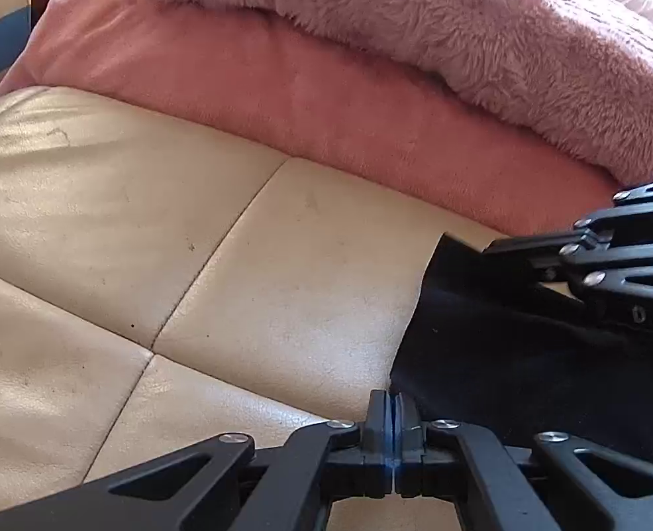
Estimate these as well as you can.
Q: Checking: how far is the surface at <631, 11> from my camera right now? Answer in cm.
A: 146.0
Q: Camera distance of the surface at <462, 207>? Answer in cm.
A: 30.2
Q: Could you estimate how far the surface at <548, 160> is from the camera? Answer in cm.
A: 32.4
Q: From this vantage point, how far off is the surface at <187, 31>? Answer in cm.
A: 33.8
